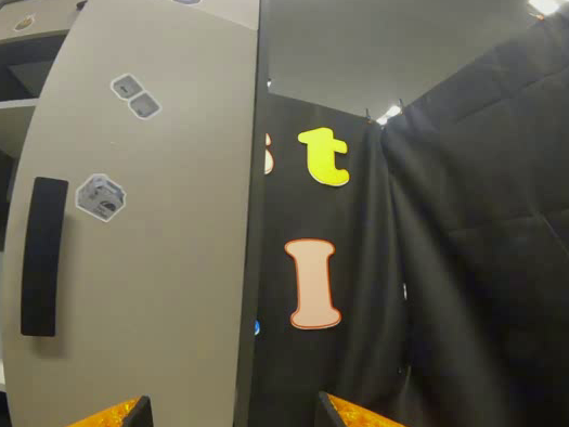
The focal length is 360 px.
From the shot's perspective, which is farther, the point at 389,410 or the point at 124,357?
the point at 389,410

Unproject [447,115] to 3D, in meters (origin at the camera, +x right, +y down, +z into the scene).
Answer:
(0.523, -0.362, 0.988)

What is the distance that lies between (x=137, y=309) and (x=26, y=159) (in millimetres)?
199

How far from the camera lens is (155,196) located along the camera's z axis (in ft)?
1.068

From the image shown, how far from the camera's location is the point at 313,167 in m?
1.155

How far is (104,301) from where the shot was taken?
280 millimetres

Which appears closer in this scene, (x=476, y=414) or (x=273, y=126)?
(x=476, y=414)

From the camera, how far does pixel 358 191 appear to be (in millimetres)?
1207

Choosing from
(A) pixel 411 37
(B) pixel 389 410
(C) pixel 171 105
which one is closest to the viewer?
(C) pixel 171 105

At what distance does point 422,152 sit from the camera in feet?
3.577

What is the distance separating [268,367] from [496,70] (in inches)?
46.51

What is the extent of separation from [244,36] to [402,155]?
0.896 meters

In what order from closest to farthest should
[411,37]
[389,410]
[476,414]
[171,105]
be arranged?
[171,105]
[476,414]
[389,410]
[411,37]

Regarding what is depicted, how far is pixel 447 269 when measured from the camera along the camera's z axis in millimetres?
920

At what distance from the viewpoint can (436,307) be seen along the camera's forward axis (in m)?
0.923

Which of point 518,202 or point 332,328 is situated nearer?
point 518,202

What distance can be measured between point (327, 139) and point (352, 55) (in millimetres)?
684

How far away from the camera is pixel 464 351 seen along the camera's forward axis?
78.2 cm

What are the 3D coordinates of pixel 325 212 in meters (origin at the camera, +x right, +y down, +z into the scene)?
(0.133, -0.003, 1.109)

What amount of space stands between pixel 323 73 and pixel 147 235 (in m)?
1.522

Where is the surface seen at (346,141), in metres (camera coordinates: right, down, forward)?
(0.236, -0.309, 1.274)

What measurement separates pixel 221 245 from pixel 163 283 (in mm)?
77

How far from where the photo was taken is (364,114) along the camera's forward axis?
5.114 ft
